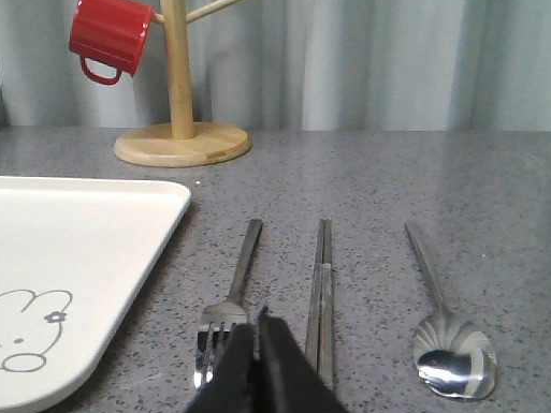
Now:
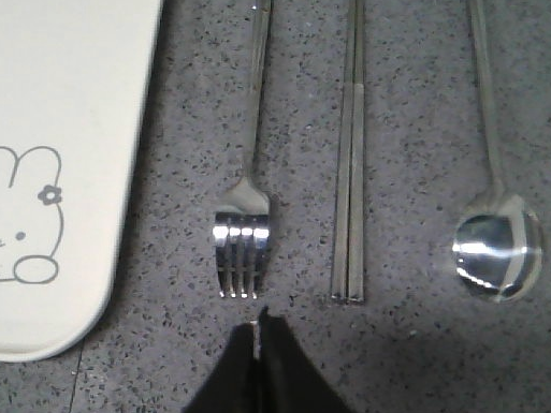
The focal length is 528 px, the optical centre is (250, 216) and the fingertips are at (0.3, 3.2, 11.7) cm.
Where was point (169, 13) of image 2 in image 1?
[182, 230]
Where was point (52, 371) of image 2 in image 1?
out of view
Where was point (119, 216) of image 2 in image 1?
[111, 327]
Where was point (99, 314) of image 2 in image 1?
[73, 387]
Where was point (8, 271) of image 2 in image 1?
out of view
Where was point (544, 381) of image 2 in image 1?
out of view
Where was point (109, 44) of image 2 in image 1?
[131, 241]
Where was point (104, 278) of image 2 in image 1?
[85, 361]
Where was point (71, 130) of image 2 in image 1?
[86, 282]
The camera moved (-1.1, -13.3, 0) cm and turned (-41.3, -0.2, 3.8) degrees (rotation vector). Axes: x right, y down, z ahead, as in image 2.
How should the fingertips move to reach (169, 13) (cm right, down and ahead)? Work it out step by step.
Match in image 1: (182, 230)
Lens distortion: small
With the camera's turn undone = (182, 230) rotated by (41.3, 0.2, -3.8) degrees = (150, -216)
Parallax in y = -216 - 13 = -229 px
Pixels from centre = -216 - 216 = -432 px
Depth = (focal length × move down - pixels from centre × move ahead) / parallax = (528 × (-13.3) - (-432) × 0) / (-229) = (-7022.4 - 0) / (-229) = -7022.4 / (-229) = 30.7 cm
Right of the camera = (x - centre x) × depth / focal length = (169 - 250) × 30.7 / 528 = -4.7 cm
Down from the camera = (y - centre y) × depth / focal length = (13 - 216) × 30.7 / 528 = -11.8 cm
Offset = (right, down, depth) - fingertips = (-4.7, -11.8, 30.7) - (0.3, 3.2, 11.7) = (-5.0, -15.0, 19.0) cm
Would closing now pinch that exact spot? no
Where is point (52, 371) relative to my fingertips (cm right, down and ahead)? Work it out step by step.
Match in image 1: out of view, so can't triangulate
Depth ≈ 22.2 cm
Right of the camera = (x - centre x) × depth / focal length = (52 - 250) × 22.2 / 528 = -8.3 cm
Down from the camera = (y - centre y) × depth / focal length = (371 - 216) × 22.2 / 528 = 6.5 cm
Offset = (right, down, depth) - fingertips = (-8.3, 6.5, 22.2) - (0.3, 3.2, 11.7) = (-8.6, 3.3, 10.5) cm
Would closing now pinch that exact spot? no
